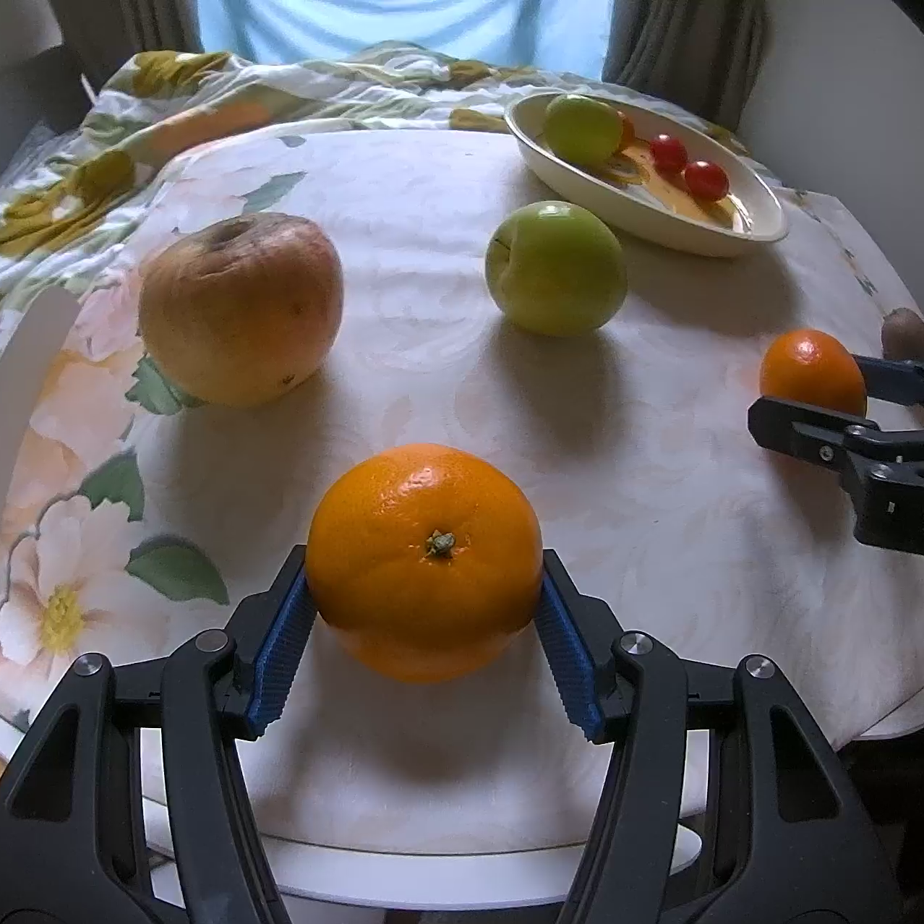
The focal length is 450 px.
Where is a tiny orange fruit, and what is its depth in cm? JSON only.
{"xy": [422, 562], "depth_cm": 8.4}
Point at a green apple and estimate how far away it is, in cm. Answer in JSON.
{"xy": [555, 262], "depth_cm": 13.5}
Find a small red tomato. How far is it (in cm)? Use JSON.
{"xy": [708, 181], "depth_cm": 21.4}
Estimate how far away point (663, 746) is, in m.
0.047
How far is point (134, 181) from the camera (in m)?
0.603
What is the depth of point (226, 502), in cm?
14.0
